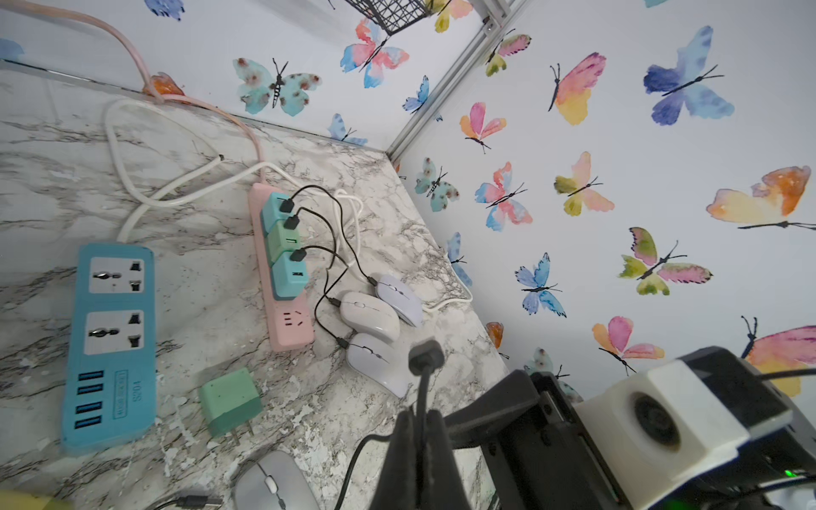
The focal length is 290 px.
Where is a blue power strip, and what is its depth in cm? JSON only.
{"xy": [109, 406], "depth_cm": 21.4}
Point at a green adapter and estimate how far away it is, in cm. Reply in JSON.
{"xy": [230, 399], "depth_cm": 27.2}
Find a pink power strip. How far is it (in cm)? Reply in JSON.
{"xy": [287, 315], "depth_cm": 34.7}
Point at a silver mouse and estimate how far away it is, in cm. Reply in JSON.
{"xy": [270, 487], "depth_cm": 26.4}
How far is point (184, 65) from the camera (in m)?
0.410
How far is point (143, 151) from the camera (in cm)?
35.4
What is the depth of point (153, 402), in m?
0.231
